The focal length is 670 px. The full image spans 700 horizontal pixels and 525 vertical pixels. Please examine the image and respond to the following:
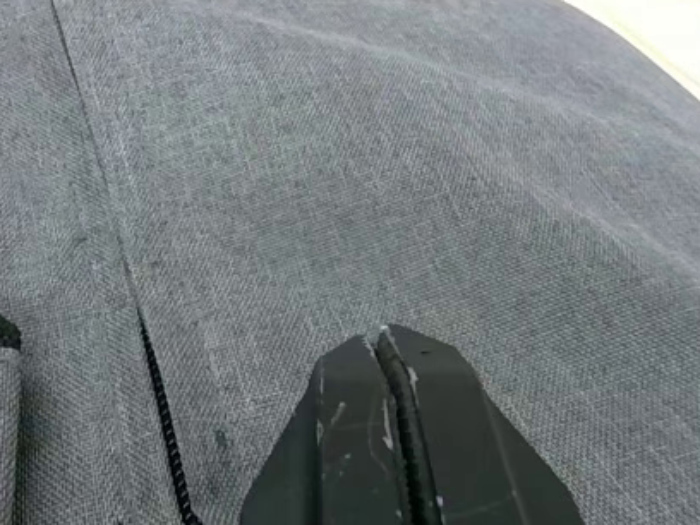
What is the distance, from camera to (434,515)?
0.197 feet

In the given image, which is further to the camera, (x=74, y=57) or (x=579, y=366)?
(x=74, y=57)

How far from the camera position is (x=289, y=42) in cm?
14.9

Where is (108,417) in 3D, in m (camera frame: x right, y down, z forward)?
(-0.034, 0.022, 0.093)

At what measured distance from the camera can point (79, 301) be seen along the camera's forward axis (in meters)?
0.106

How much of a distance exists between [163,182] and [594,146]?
3.62 inches

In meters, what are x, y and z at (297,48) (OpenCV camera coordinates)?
(-0.011, -0.045, 0.147)

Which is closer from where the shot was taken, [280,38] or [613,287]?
[613,287]

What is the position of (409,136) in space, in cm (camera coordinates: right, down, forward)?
(1.2, -2.5, 13.6)

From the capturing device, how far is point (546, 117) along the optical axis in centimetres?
15.4

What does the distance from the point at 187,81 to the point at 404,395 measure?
3.56 inches

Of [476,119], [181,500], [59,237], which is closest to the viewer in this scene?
[181,500]

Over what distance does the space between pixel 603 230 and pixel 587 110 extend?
51mm

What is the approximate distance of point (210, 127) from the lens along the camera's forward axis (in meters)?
0.130

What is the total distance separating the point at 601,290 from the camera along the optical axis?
11.7 centimetres

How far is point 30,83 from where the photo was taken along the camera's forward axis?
0.136 metres

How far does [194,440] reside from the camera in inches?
3.59

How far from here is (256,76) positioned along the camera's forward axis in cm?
14.0

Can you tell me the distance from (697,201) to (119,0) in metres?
0.133

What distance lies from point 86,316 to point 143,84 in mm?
54

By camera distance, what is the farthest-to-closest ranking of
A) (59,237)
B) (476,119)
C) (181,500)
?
(476,119) > (59,237) > (181,500)
